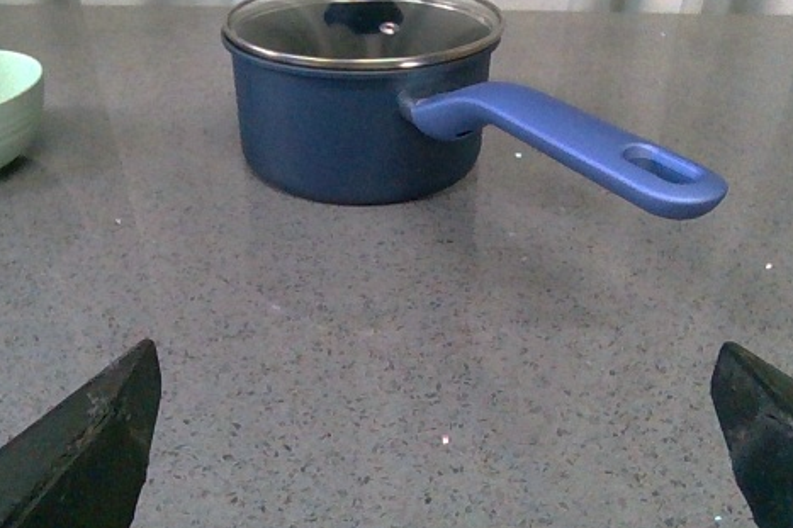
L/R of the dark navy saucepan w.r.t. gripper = Left
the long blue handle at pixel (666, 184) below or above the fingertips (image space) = Above
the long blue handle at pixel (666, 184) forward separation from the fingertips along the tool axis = 123 mm
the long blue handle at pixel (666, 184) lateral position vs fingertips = 91 mm to the right
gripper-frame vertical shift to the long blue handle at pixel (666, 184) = 36 mm down
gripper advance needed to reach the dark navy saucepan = 260 mm
